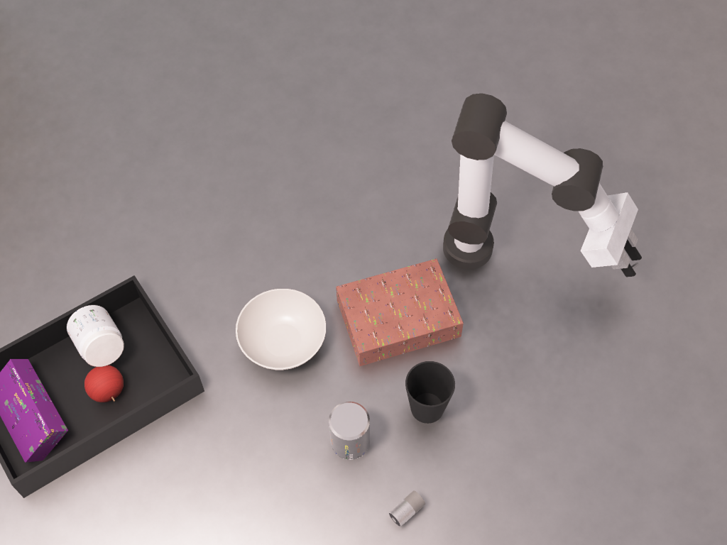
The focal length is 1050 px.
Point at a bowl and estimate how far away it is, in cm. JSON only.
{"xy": [280, 328], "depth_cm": 208.4}
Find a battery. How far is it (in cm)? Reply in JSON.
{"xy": [407, 508], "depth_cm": 187.1}
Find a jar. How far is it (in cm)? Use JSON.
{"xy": [95, 336], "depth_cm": 193.2}
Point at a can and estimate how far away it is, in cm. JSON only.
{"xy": [349, 430], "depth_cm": 186.4}
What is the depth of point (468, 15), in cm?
250.1
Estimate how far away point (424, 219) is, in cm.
221.5
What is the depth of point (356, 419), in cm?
187.4
